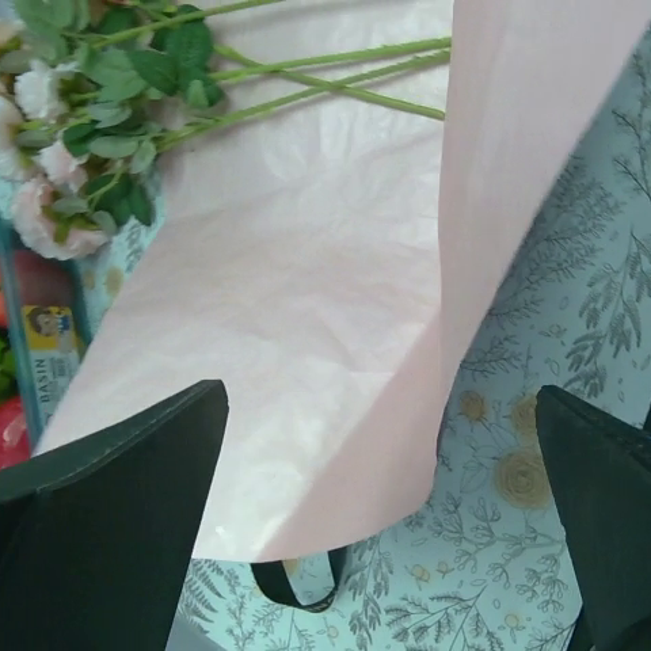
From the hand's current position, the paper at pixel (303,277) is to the left.
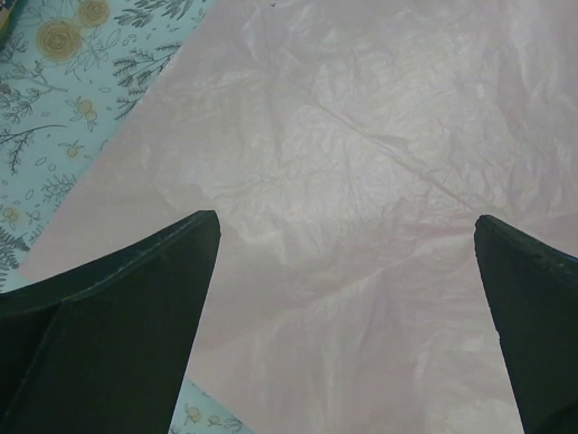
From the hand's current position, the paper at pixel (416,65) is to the right.
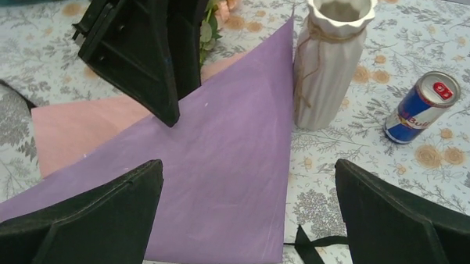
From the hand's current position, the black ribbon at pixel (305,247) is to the right.
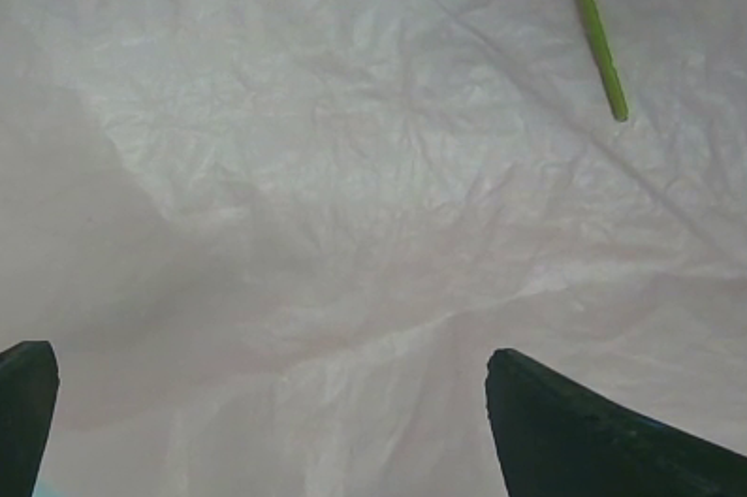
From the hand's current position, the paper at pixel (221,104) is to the left.
